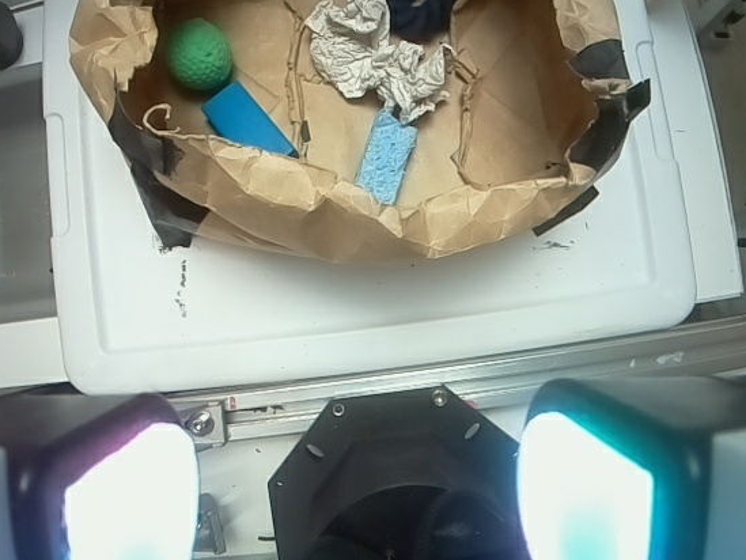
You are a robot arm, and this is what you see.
Is the green ball small enough across to fit a 2 centimetres opening? Answer yes or no.
no

Using depth, how far is the blue block @ [393, 140] from the green ball @ [199, 52]?
Roughly 12.5 centimetres.

What is the depth value of the blue block @ [393, 140]?
27.2 centimetres.

What's the depth to the green ball?
Looks like 25.5 centimetres.

